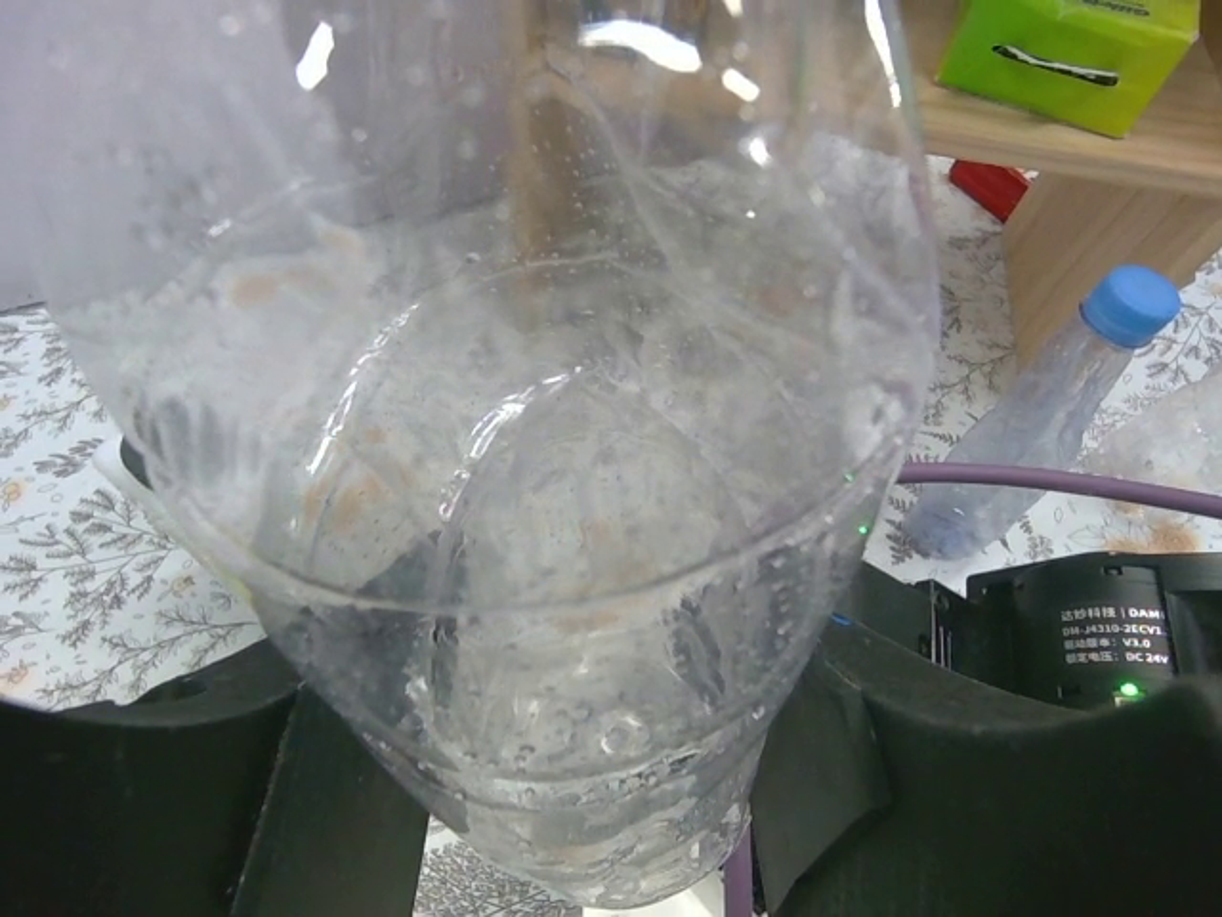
With the gripper opened to 5 centimetres, will the blue cap @ (1131, 306) fit between the fingers?
A: Yes B: No
-> A: Yes
distance from camera to the blue cap @ (1131, 306)?
A: 31 centimetres B: 18 centimetres
-> A: 31 centimetres
